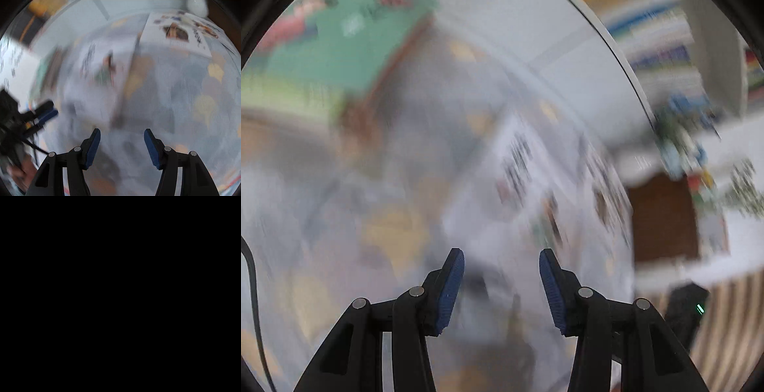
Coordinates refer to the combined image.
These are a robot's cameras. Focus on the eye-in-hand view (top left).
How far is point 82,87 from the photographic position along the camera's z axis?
18.5cm

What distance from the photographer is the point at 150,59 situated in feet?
0.475

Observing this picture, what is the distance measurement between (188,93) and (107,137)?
14.5 cm

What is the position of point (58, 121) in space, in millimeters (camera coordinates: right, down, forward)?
(-159, 38, 196)

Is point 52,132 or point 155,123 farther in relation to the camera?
point 52,132

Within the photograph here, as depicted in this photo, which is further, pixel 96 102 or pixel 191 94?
pixel 96 102

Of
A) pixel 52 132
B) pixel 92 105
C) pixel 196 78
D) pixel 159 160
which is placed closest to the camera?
pixel 159 160

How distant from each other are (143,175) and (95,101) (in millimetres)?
152

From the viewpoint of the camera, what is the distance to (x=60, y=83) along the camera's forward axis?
22.6 cm

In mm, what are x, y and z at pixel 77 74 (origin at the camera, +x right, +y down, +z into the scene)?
(-106, -78, 201)

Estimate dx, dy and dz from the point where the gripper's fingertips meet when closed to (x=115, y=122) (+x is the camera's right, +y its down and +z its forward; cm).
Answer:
(-0.9, -1.1, 1.6)

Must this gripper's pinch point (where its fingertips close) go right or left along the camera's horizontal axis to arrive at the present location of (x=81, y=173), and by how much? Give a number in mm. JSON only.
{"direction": "left", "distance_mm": 28}

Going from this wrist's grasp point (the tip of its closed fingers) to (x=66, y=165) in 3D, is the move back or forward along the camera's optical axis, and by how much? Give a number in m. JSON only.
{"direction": "back", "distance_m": 0.070}

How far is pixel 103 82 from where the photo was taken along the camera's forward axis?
6.58 inches

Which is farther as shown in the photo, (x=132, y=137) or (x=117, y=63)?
(x=117, y=63)

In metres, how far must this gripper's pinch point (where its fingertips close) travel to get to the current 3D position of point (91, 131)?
0.061

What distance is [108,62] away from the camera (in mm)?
173

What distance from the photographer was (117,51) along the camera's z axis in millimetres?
173

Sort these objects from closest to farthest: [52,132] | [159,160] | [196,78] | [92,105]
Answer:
[159,160] < [196,78] < [92,105] < [52,132]

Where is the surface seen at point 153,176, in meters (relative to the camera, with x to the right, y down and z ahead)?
(0.051, 0.108, 0.107)

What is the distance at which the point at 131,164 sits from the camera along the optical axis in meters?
0.122

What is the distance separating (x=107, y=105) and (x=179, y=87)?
121 mm

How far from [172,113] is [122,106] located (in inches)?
3.02

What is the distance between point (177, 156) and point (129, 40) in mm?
220

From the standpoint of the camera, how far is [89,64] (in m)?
0.193

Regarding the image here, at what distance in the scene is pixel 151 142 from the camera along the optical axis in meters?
0.084

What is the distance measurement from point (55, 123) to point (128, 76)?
0.216m
